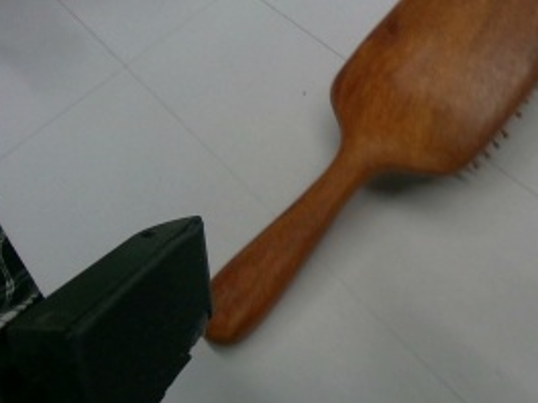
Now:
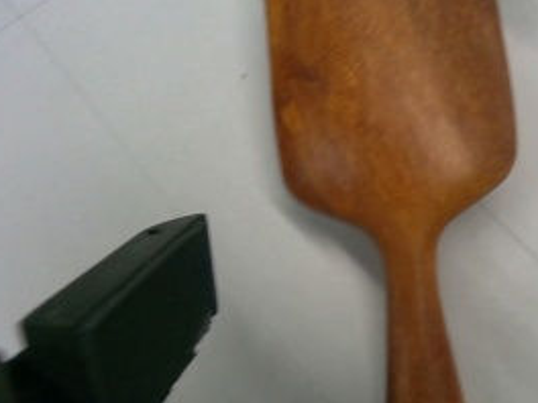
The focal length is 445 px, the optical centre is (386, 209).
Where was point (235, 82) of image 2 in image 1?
[297, 98]
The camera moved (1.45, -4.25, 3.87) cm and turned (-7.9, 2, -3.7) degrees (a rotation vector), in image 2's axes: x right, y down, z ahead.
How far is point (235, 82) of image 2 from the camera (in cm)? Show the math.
In image 1: (297, 98)
Lens distortion: small
Corrected for the turn = (297, 98) rotated by (7.9, -2, 3.7) degrees = (286, 22)
Parallax in y = 22 - 82 = -60 px
Pixels from centre = 22 - 209 = -187 px
Depth = (focal length * move down - pixels from centre * move ahead) / parallax = (445 * (-4.25) - (-187) * 3.87) / (-60) = (-1891.25 - (-723.69)) / (-60) = -1167.56 / (-60) = 19.5 cm
